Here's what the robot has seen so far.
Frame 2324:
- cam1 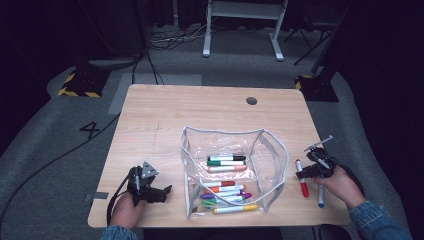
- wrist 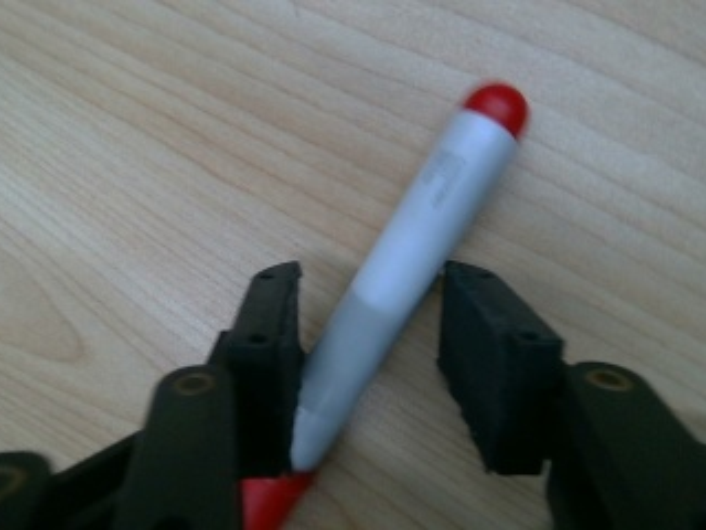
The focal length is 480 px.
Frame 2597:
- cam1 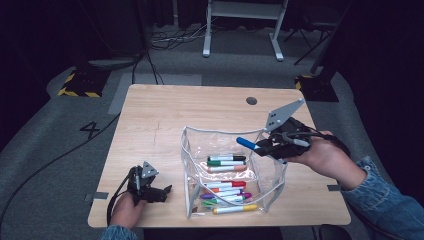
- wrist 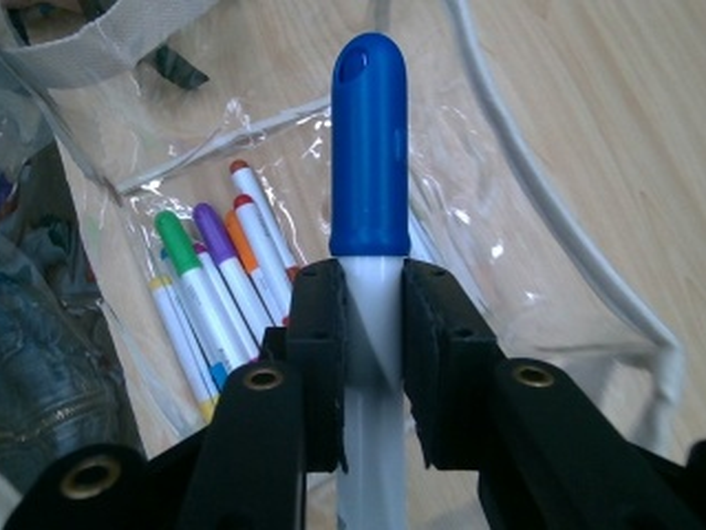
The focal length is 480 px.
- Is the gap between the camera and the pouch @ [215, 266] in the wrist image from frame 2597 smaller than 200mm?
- no
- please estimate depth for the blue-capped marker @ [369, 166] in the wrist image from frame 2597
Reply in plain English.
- 110mm or so.
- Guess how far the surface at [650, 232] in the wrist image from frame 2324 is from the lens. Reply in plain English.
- Depth: 108mm.
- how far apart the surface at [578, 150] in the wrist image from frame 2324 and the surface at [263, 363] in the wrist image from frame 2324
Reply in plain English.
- They're about 85mm apart.
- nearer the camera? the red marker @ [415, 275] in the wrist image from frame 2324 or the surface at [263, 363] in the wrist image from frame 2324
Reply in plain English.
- It's the surface at [263, 363] in the wrist image from frame 2324.
